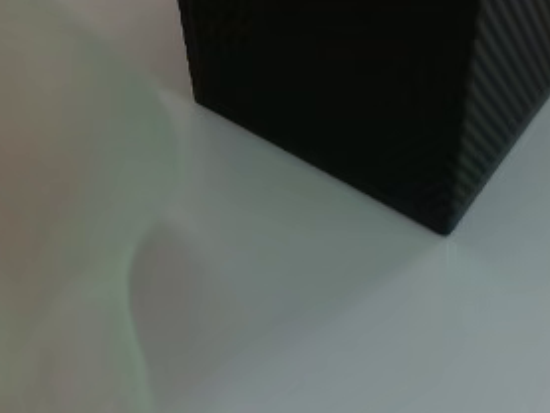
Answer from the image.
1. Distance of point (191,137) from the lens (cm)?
Around 28 cm.
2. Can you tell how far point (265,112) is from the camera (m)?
Roughly 0.27 m from the viewpoint.
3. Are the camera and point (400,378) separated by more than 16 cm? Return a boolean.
true
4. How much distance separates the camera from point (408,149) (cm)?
25 cm from the camera.
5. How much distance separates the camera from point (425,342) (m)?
Around 0.25 m.
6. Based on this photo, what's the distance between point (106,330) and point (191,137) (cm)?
approx 7 cm
